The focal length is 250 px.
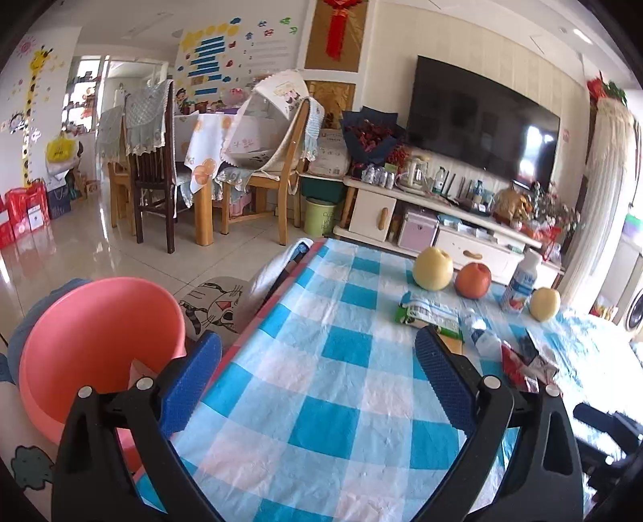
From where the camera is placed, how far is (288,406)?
200 millimetres

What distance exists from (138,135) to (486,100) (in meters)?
2.128

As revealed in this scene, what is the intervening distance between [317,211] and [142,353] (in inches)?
57.42

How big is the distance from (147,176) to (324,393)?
55.92 inches

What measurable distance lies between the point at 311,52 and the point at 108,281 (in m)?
1.977

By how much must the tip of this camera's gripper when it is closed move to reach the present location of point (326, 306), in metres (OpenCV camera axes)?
(0.012, 0.028, 0.214)

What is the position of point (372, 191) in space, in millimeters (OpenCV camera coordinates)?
(331, -423, 1413)

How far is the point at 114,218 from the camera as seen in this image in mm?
1461

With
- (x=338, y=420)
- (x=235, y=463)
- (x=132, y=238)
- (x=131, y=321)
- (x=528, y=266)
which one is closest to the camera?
(x=235, y=463)

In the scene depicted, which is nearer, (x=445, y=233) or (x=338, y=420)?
(x=338, y=420)

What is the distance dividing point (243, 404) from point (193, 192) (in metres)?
1.281

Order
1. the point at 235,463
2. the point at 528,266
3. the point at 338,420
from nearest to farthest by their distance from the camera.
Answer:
the point at 235,463, the point at 338,420, the point at 528,266

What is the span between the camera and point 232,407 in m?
0.186

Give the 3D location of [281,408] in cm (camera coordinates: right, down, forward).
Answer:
(-3.3, 13.5, 19.7)

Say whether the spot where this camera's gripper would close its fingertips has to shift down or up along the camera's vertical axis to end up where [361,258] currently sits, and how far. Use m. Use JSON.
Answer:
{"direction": "up", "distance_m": 0.043}

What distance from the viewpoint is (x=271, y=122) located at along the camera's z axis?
1236 millimetres

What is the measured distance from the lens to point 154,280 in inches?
40.42

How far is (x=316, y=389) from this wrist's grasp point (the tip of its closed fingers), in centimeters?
13.1

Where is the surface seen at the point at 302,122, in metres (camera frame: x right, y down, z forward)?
(-0.079, -0.749, 1.171)

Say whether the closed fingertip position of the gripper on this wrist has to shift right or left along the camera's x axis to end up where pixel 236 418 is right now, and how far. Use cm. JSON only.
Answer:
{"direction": "left", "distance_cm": 7.1}

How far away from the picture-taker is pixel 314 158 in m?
1.441

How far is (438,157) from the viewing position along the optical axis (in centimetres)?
145.4

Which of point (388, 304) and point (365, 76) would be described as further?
point (365, 76)

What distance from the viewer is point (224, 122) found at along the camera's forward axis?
108.4cm

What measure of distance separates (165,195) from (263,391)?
1.261 metres

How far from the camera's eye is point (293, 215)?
1866 millimetres
